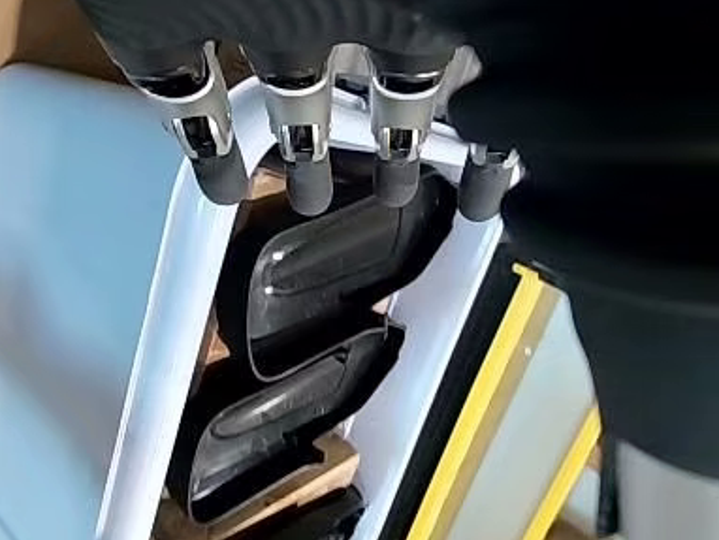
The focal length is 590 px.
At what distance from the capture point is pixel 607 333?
0.063 meters

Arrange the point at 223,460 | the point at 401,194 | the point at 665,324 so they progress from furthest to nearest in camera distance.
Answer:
the point at 223,460 > the point at 401,194 > the point at 665,324

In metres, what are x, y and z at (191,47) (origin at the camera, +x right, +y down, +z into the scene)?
(-0.030, -0.040, 0.109)

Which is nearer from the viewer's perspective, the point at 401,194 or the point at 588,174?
the point at 588,174

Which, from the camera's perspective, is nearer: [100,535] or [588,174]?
[588,174]

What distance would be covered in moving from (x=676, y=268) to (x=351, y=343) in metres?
0.480

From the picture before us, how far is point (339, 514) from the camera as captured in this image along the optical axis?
594 millimetres

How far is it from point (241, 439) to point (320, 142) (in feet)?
1.167

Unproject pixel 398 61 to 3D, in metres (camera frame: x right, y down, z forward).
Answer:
(0.008, -0.045, 0.133)

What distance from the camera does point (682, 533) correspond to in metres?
0.063

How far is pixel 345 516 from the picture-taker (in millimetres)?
603

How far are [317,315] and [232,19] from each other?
0.385m

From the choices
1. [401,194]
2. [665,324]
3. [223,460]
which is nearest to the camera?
[665,324]

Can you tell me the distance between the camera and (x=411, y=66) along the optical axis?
0.449ft

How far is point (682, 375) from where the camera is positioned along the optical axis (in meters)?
0.057

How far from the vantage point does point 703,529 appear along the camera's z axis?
6.2 centimetres

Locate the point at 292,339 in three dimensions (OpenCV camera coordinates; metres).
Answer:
(-0.052, 0.055, 0.454)

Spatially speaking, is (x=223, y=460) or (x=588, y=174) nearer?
(x=588, y=174)

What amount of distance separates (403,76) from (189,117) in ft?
0.165

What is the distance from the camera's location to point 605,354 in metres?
0.064

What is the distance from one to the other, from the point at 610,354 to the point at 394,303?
0.554 m

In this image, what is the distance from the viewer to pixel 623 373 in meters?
0.063
